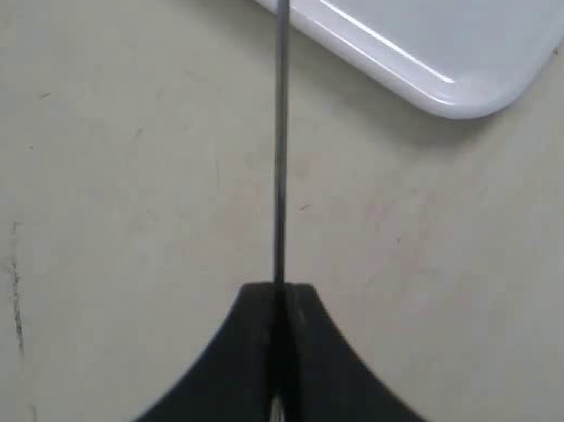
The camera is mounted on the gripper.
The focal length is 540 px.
distance from camera to pixel (556, 355) (centimetres)	25
pixel (556, 355) to pixel (534, 10) straight line (centimetres)	15
3D dist pixel (130, 3) to pixel (460, 408) (centimetres)	23
pixel (460, 408) distance to camera (centimetres)	25
pixel (347, 165) camera distance (centimetres)	24
pixel (195, 237) range from camera (centimetres)	25
